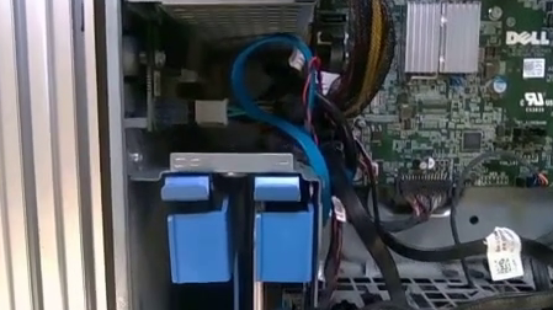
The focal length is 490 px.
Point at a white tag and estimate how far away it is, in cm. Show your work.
Position in the image: (505, 261)
Edge pixels: (502, 227), (507, 280)
Apparent size = sqrt((507 - 502)^2 + (280 - 227)^2) = 53 px
Physical size ≈ 3.5 cm
Depth = focal length * physical size / apparent size = 490 * 3.5 / 53 = 32.4 cm
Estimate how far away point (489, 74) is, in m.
0.293
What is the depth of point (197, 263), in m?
0.179
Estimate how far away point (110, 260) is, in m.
0.169
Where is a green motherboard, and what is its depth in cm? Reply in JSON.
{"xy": [548, 97], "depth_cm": 29.8}
